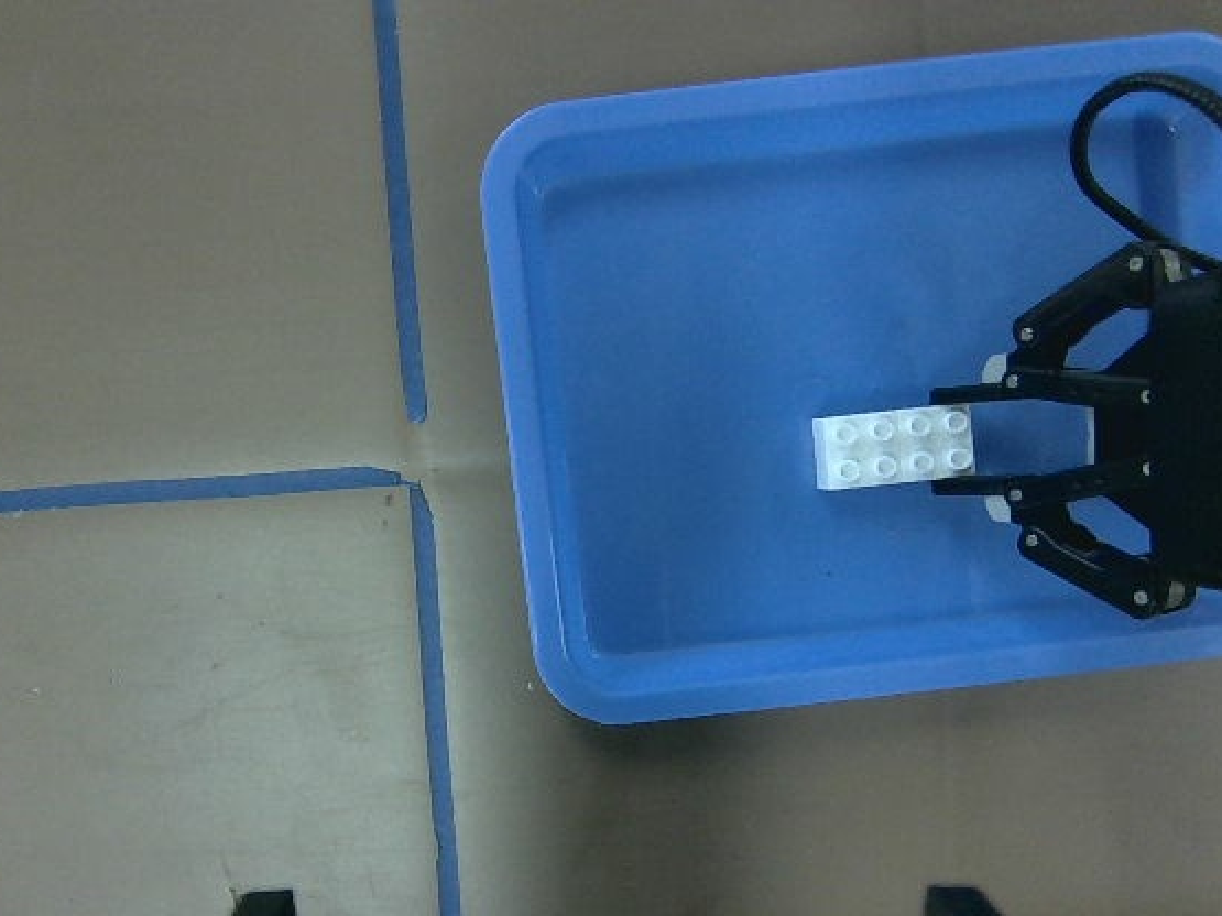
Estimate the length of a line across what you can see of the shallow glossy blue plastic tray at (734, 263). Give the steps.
True size ≈ 26.4 cm
Edges: (851, 71), (922, 688)
Size in the image = √((922 − 851)² + (688 − 71)²) = 621 px
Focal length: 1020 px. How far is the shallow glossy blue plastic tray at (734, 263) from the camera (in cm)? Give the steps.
Distance = focal length × true size ÷ size in the image = 1020 × 26.4 ÷ 621 = 43.4 cm
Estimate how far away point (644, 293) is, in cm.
46.1
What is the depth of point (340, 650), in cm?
47.7
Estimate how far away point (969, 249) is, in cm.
45.9
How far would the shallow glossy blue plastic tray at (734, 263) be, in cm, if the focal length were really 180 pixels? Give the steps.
Distance = focal length × true size ÷ size in the image = 180 × 26.4 ÷ 621 = 7.7 cm
